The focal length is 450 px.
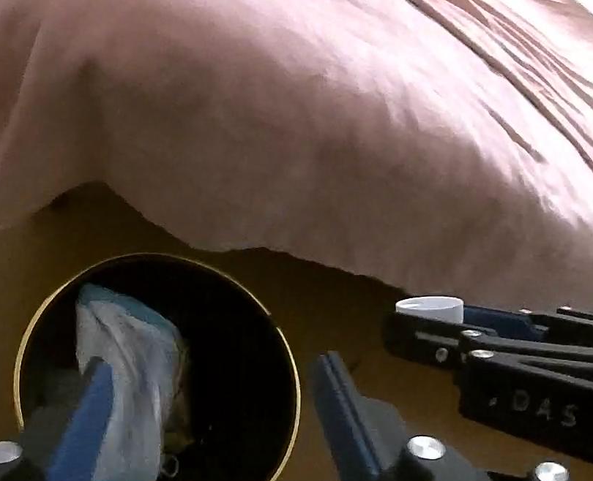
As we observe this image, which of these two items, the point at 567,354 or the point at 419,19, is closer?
the point at 567,354

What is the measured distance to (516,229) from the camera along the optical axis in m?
0.415

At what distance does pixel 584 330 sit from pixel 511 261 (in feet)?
1.044

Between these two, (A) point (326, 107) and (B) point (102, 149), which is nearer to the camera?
(A) point (326, 107)

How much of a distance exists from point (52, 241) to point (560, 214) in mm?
646

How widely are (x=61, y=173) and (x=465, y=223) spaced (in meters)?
0.367

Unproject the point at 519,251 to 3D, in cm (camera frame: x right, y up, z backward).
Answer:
(24.1, -0.9, -44.2)

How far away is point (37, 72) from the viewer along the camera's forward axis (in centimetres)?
24.3

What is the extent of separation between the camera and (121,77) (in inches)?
10.29

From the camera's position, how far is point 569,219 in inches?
17.39

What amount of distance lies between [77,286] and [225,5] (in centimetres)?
24.5

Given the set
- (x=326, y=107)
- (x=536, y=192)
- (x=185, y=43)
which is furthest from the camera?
(x=536, y=192)

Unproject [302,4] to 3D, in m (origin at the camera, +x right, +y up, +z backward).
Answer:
(0.013, 0.207, -0.358)

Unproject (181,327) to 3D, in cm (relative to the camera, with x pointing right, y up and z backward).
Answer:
(-12.6, -9.7, -48.0)

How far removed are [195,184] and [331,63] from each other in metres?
0.143

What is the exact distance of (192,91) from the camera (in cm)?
27.7

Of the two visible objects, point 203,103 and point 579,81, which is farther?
point 579,81

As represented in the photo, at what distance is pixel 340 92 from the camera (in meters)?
0.304

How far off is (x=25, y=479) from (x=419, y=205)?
36.5cm

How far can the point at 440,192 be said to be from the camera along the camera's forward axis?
1.217 ft

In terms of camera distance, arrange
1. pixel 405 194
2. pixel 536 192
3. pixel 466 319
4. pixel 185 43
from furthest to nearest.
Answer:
1. pixel 536 192
2. pixel 405 194
3. pixel 185 43
4. pixel 466 319

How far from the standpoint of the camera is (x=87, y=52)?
24.5cm

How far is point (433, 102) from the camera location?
362 mm
